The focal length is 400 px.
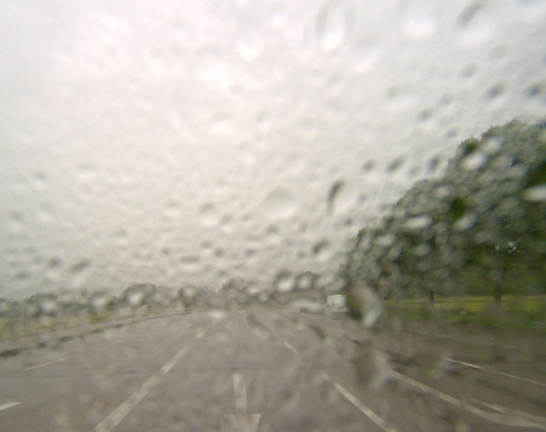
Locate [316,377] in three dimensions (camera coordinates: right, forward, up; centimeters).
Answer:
(90, 794, -333)

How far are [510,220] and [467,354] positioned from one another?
18027mm

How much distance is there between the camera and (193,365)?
9465 millimetres

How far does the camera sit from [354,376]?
7.91 metres

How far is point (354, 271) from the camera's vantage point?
55293 millimetres

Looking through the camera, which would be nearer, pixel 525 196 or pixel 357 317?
pixel 525 196

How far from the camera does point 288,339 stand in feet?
50.9

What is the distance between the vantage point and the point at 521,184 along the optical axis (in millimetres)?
21395

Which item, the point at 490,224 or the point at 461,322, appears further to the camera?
the point at 490,224

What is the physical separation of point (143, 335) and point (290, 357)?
35.8ft

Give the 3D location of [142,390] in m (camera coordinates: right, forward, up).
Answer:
(-2.52, 6.88, -3.30)

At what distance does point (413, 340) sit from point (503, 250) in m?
14.1

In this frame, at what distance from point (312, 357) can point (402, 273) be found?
122ft

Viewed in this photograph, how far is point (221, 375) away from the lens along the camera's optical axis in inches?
325

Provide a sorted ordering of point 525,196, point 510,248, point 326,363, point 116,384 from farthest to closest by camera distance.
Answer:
point 510,248, point 525,196, point 326,363, point 116,384

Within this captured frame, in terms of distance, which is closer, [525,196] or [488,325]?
[488,325]

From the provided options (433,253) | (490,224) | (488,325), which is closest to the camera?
(488,325)

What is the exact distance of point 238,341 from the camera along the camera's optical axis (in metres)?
15.2

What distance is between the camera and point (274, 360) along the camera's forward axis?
33.6 feet

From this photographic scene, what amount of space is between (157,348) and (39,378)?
5.43 meters

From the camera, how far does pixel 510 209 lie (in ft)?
71.1

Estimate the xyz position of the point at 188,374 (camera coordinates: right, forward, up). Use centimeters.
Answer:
(-192, 832, -353)

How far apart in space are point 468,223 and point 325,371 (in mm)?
19975
